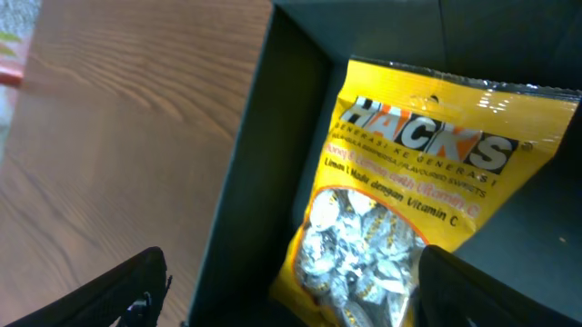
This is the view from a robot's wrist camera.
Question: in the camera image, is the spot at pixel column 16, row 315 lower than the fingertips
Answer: yes

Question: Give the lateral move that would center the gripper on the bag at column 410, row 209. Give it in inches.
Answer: right by 2.3 in

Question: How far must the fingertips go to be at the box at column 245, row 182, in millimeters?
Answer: 73 mm

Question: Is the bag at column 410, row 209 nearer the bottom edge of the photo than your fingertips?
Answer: no

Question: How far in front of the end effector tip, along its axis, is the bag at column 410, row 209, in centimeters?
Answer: 4.8 cm

